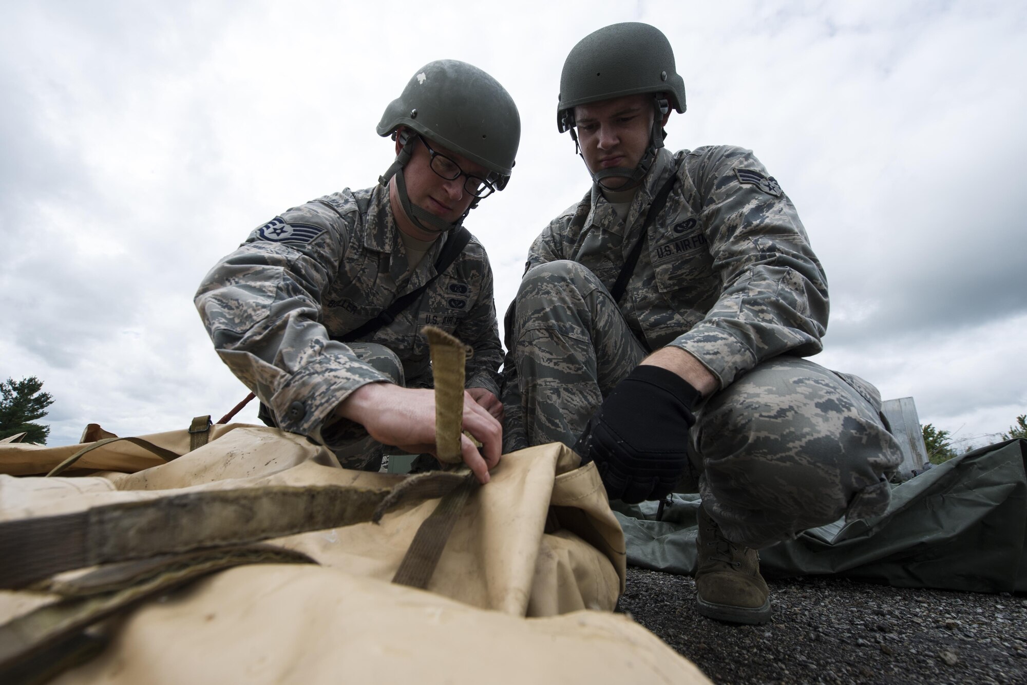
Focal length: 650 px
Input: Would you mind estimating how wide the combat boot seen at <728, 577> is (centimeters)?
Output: roughly 11.6 centimeters
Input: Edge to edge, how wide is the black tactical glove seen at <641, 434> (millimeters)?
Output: roughly 129 millimeters
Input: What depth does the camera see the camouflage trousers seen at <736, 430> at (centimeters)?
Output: roughly 91.5 centimeters
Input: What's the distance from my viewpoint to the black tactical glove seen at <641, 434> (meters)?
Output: roughly 0.810 meters
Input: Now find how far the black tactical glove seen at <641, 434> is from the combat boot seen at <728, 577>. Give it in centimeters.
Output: roughly 41.0 centimeters
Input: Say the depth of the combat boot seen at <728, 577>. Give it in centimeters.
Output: roughly 105.7 centimeters
